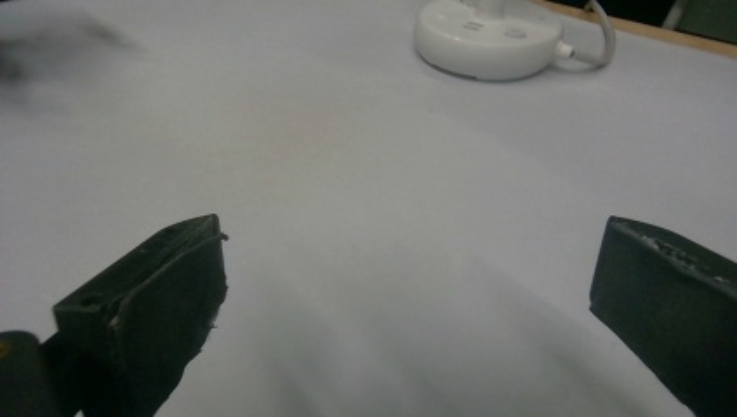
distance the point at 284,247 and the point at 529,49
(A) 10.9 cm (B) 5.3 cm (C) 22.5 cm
C
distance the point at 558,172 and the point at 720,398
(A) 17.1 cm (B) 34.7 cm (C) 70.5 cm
A
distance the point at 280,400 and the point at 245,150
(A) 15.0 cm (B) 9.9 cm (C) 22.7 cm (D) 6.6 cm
A
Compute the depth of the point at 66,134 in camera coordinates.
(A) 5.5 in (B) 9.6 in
B
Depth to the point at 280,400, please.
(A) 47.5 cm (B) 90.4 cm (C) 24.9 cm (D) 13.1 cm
D
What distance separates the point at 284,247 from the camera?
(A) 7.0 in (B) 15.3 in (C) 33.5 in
A
